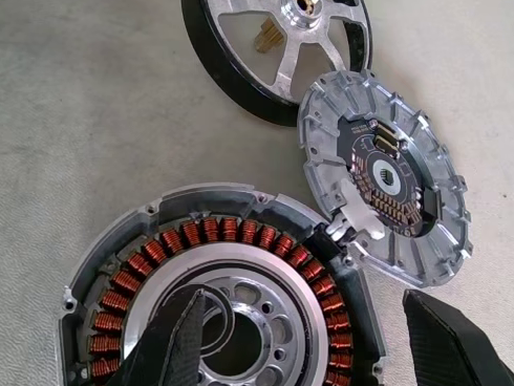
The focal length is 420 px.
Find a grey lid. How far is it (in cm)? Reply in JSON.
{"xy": [348, 105], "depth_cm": 16.2}
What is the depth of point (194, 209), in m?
0.126
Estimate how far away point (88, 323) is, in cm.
10.8
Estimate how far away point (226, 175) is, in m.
0.160
